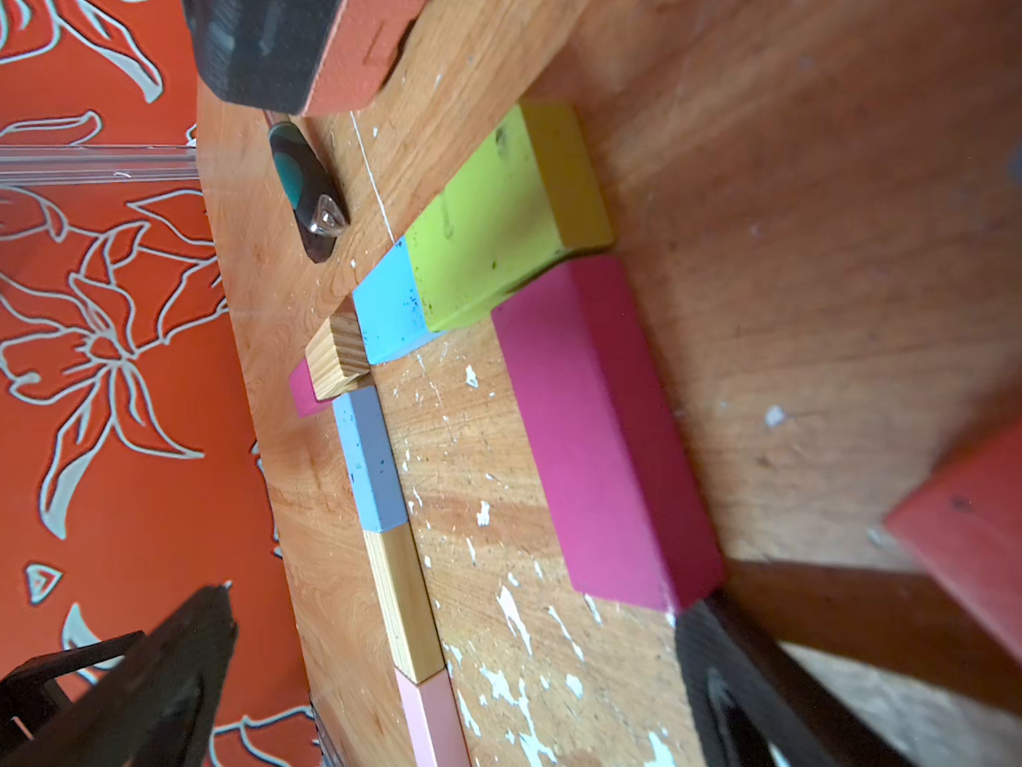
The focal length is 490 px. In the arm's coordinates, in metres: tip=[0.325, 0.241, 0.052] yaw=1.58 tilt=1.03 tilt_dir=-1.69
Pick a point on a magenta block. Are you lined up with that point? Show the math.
Magenta block: at (634, 528)
Where the gripper would land if lowered vertically: (558, 557)
Error right in the image ≈ 0.016 m
Error up in the image ≈ 0.019 m
Image right, in the arm's axes = (cos(yaw), sin(yaw)) = (cos(1.58), sin(1.58)) = (-0.009, 1.000)
Image up, in the arm's axes = (-sin(yaw), cos(yaw)) = (-1.000, -0.009)
Move = error right × image right + error up × image up = 0.016 × (-0.009, 1.000) + 0.019 × (-1.000, -0.009) = (-0.019, 0.016) m
Goal = tip + move = (0.325, 0.241) + (-0.019, 0.016) = (0.306, 0.257) m
Distance to move = √((-0.019)² + 0.016²) = 0.025 m
Lined up (within 0.02 m)? 0.025 ≥ 0.02, so no
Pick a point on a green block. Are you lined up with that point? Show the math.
Green block: at (518, 213)
Where the gripper would land if lowered vertically: (558, 557)
Error right in the image ≈ -0.019 m
Error up in the image ≈ 0.067 m
Image right, in the arm's axes = (cos(yaw), sin(yaw)) = (cos(1.58), sin(1.58)) = (-0.009, 1.000)
Image up, in the arm's axes = (-sin(yaw), cos(yaw)) = (-1.000, -0.009)
Move = error right × image right + error up × image up = -0.019 × (-0.009, 1.000) + 0.067 × (-1.000, -0.009) = (-0.067, -0.020) m
Goal = tip + move = (0.325, 0.241) + (-0.067, -0.020) = (0.258, 0.221) m
Distance to move = √((-0.067)² + (-0.020)²) = 0.070 m
Lined up (within 0.02 m)? 0.070 ≥ 0.02, so no
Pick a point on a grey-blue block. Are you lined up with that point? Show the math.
Grey-blue block: at (358, 413)
Where the gripper would land if lowered vertically: (558, 557)
Error right in the image ≈ -0.134 m
Error up in the image ≈ -0.031 m (measured in the arm's xy plane; from this camera angle, the point appears above the landing spot)
Image right, in the arm's axes = (cos(yaw), sin(yaw)) = (cos(1.58), sin(1.58)) = (-0.009, 1.000)
Image up, in the arm's axes = (-sin(yaw), cos(yaw)) = (-1.000, -0.009)
Move = error right × image right + error up × image up = -0.134 × (-0.009, 1.000) + (-0.031) × (-1.000, -0.009) = (0.032, -0.134) m
Goal = tip + move = (0.325, 0.241) + (0.032, -0.134) = (0.357, 0.107) m
Distance to move = √(0.032² + (-0.134)²) = 0.138 m
Lined up (within 0.02 m)? 0.138 ≥ 0.02, so no
